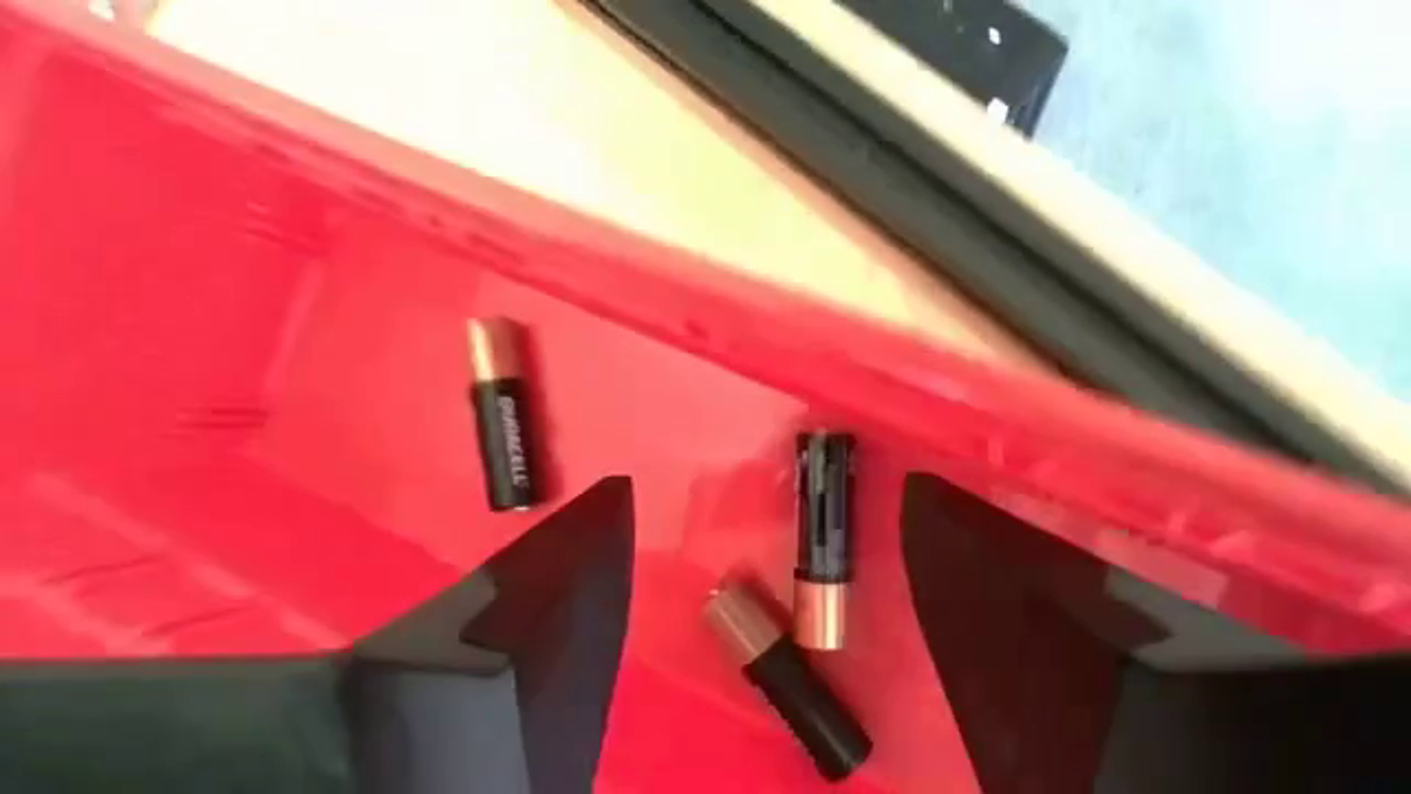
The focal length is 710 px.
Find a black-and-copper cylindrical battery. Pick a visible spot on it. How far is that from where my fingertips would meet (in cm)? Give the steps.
Where the fingertips would meet: pixel (772, 517), depth: about 10.9 cm
Black-and-copper cylindrical battery: pixel (497, 365), depth: about 18.1 cm
Forward = object depth - fingertip depth = 18.1 - 10.9 = 7.2 cm
Right of the fingertips: about -6.3 cm
Down from the fingertips: about -2.6 cm
Straight-line distance = sqrt(forward^2 + right^2 + down^2) = sqrt(7.2^2 + (-6.3)^2 + (-2.6)^2) = 9.9 cm
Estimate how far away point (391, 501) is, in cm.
19.9
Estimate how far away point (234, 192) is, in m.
0.168
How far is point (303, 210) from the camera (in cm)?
18.8
